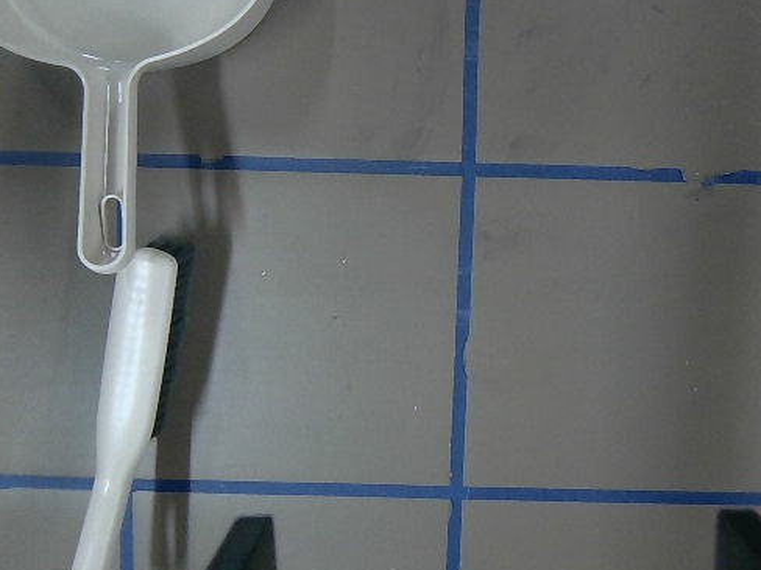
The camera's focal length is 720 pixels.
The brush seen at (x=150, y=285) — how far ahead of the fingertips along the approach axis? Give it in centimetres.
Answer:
29.7 centimetres
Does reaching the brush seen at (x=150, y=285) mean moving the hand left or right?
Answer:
left
